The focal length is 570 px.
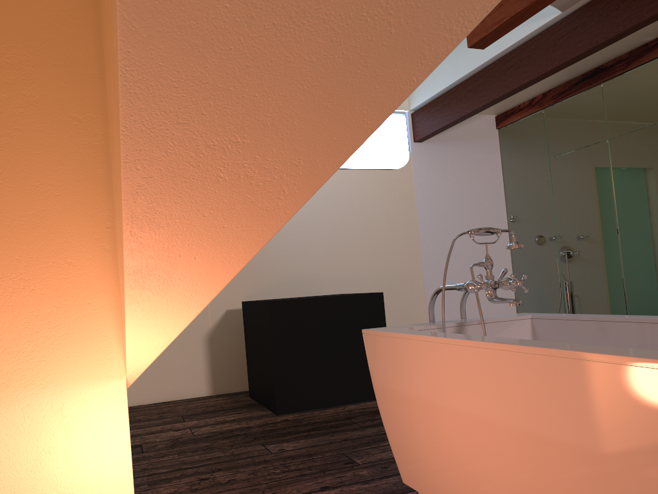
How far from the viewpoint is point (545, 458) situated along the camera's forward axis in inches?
53.3

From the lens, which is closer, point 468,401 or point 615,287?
point 468,401

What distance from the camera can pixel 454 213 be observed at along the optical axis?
5730 millimetres

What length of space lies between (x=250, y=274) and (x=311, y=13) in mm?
4188

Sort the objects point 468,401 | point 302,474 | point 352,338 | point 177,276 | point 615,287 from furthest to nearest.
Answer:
point 615,287
point 352,338
point 302,474
point 468,401
point 177,276

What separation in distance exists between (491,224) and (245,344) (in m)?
2.89

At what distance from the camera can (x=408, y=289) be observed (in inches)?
216

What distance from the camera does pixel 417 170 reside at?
563 centimetres

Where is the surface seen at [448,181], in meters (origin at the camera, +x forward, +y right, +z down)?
(5.74, 1.21, -0.89)

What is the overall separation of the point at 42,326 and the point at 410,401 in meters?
1.18

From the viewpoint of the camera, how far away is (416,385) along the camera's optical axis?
1.89 metres

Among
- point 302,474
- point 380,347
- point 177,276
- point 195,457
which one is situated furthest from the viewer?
point 195,457

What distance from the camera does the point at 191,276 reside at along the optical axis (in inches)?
51.8

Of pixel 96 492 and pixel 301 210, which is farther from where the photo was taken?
pixel 301 210

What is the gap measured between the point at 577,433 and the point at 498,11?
2258mm

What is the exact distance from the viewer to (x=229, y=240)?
123cm

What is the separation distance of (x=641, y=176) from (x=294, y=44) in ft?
14.4

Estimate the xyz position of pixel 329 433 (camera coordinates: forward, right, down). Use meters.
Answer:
(3.27, 0.01, 0.94)

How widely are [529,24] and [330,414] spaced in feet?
10.1

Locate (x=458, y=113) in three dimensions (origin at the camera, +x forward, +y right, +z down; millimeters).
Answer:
(4924, 1120, -1350)

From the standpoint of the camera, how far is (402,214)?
5.52 m

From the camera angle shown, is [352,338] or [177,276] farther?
[352,338]

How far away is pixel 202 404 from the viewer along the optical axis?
14.5 ft
